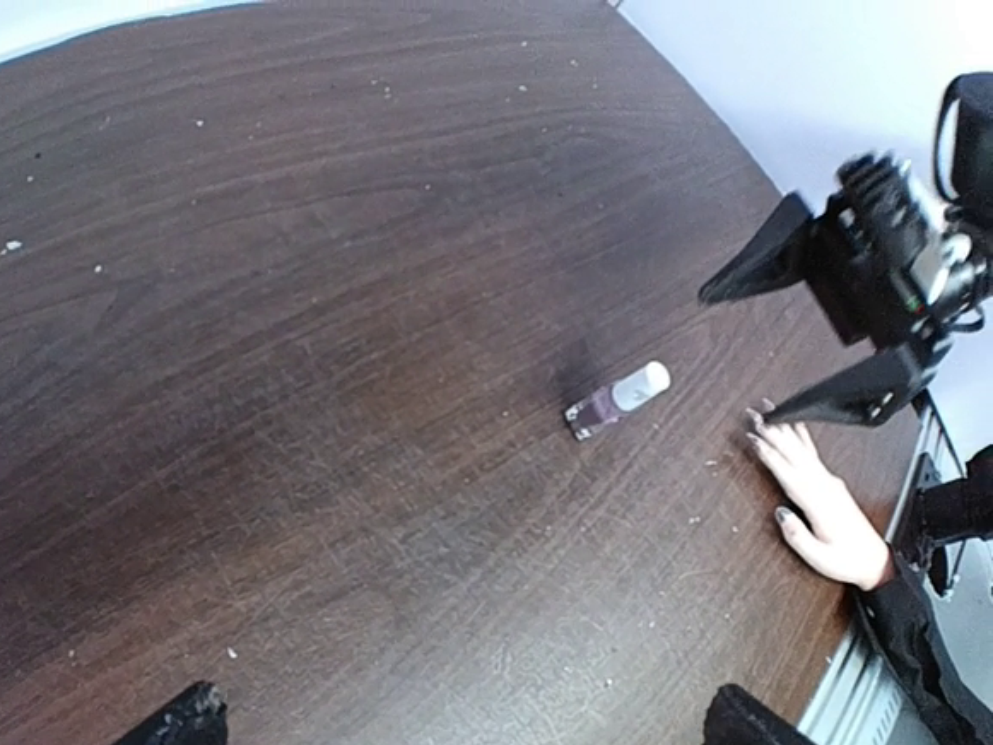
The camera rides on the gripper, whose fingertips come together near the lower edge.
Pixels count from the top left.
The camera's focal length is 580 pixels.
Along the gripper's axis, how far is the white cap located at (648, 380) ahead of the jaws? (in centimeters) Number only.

20.8

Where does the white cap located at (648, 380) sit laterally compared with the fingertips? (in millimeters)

right: 93

